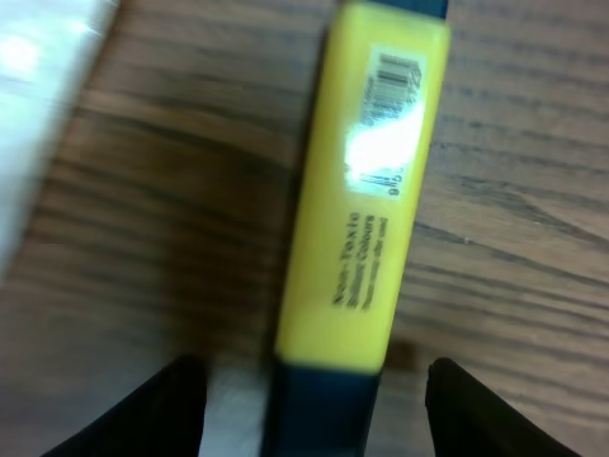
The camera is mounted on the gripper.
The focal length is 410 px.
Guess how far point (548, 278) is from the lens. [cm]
About 10.6 cm
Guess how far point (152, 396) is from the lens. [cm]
About 7.2 cm
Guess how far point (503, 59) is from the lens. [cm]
About 9.8 cm
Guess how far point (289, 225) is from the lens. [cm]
About 10.0 cm
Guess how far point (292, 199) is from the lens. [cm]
About 9.9 cm
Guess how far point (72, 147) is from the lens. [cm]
About 9.4 cm
